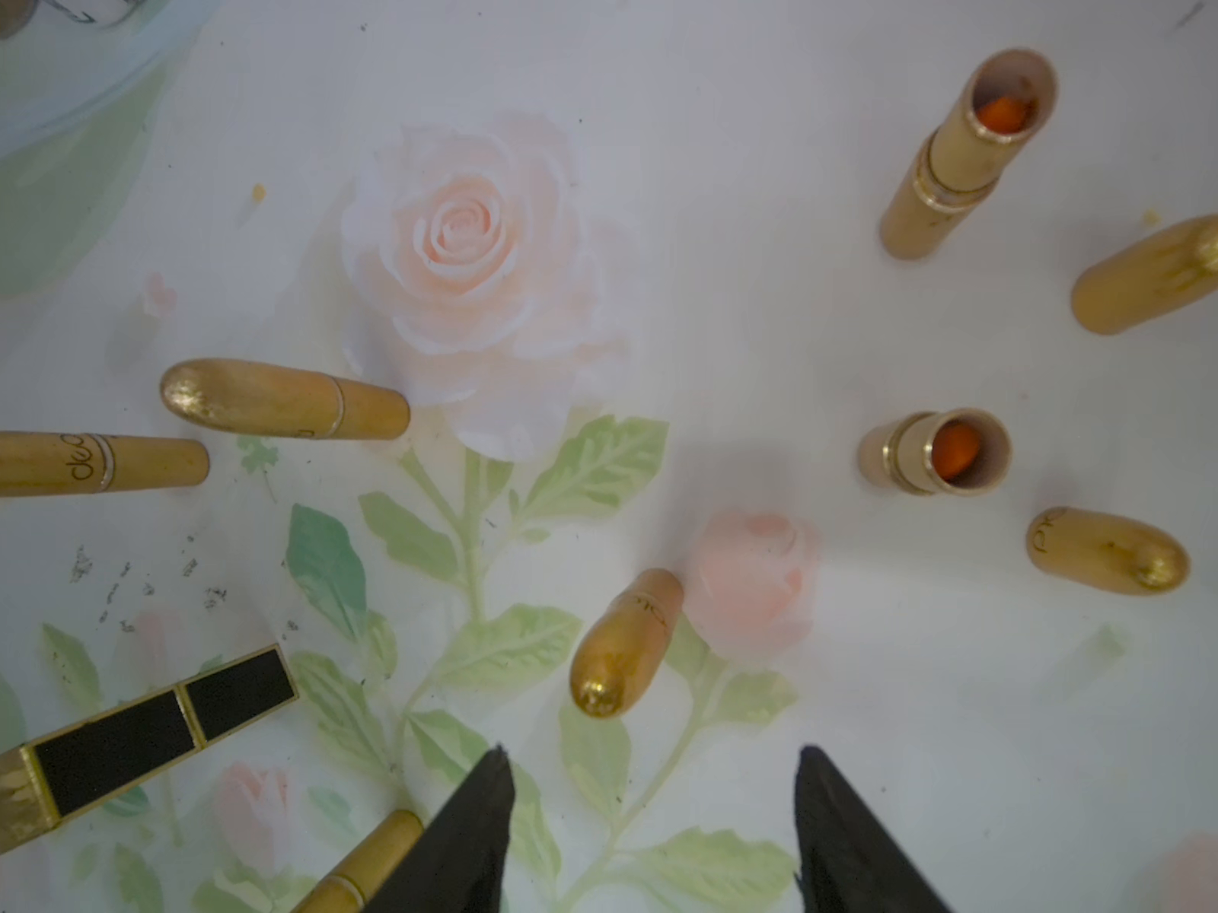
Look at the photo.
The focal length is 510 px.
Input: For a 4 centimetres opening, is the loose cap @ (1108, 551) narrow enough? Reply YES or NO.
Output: YES
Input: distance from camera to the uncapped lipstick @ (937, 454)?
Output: That's 10.6 centimetres.
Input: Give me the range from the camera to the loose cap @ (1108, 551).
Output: Somewhere near 12.4 centimetres.
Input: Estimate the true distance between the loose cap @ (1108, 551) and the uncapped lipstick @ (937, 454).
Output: roughly 5.8 centimetres
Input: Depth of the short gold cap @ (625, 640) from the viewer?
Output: Its depth is about 11.5 centimetres.
